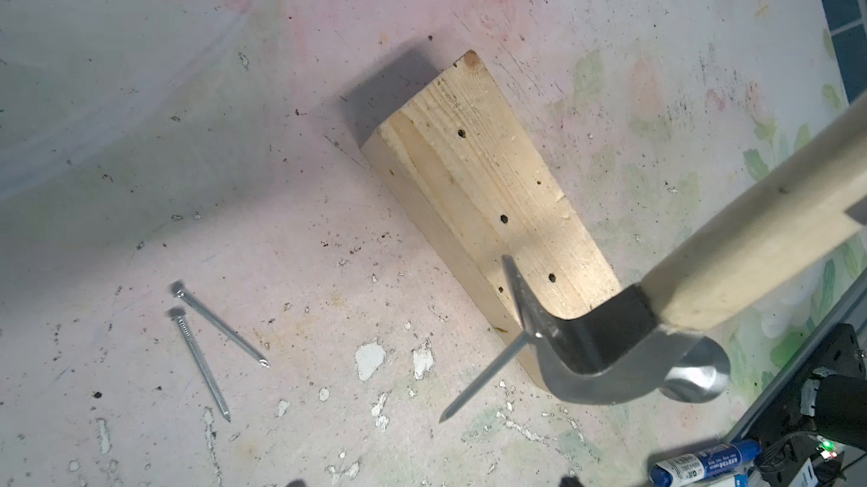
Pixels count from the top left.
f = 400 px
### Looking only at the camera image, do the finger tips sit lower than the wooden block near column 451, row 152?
Yes

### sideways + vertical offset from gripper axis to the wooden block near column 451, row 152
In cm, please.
Right by 1.1 cm, up by 3.7 cm

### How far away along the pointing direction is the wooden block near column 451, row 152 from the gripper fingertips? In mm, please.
About 163 mm

